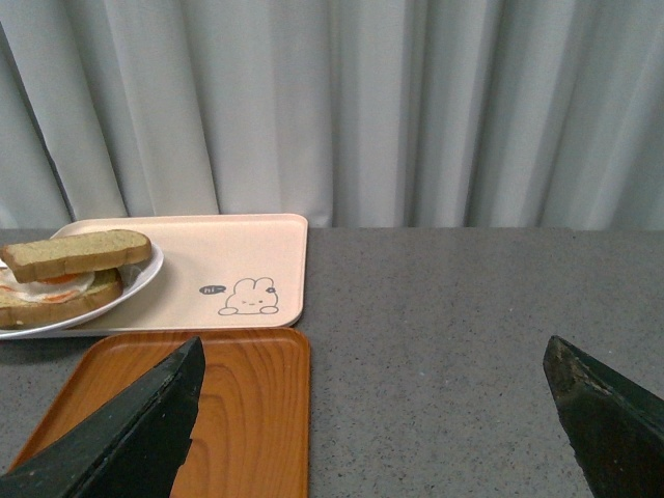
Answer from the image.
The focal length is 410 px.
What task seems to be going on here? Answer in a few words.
Handling or serving food
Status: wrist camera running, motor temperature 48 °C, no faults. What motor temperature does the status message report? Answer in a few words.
48 °C
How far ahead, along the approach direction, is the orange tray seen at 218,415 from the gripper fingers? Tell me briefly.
6.2 inches ahead.
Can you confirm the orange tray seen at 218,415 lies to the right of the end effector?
no
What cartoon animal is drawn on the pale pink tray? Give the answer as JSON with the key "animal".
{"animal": "bunny"}
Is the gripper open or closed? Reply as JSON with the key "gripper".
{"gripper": "open"}
